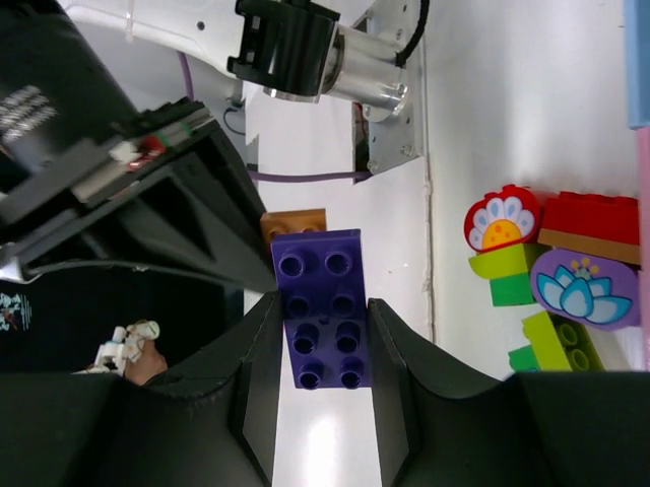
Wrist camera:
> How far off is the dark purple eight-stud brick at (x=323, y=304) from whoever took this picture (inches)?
5.7 in
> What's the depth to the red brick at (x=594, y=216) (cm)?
21.9 cm
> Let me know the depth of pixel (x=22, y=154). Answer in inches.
6.4 in
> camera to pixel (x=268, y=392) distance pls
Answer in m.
0.106 m
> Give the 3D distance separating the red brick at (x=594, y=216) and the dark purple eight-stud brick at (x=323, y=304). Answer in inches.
6.7 in
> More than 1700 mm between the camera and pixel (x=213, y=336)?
nope
